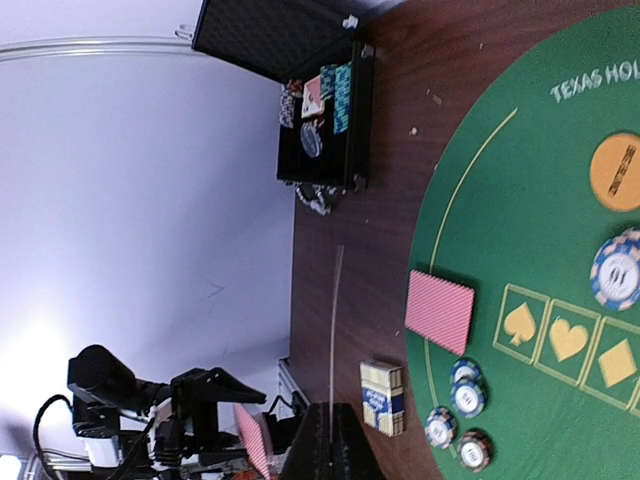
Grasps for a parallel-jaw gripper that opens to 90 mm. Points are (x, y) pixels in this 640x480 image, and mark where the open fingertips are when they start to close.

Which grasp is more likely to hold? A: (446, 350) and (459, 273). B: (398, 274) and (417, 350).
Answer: A

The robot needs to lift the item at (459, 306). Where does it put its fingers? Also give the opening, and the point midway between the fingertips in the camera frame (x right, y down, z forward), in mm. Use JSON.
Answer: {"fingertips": [[436, 347], [447, 267]], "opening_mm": 86, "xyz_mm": [117, 72, 320]}

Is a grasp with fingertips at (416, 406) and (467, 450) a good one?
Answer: No

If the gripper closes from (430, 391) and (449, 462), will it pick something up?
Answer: Yes

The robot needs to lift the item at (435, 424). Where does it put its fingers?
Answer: [[431, 401], [454, 453]]

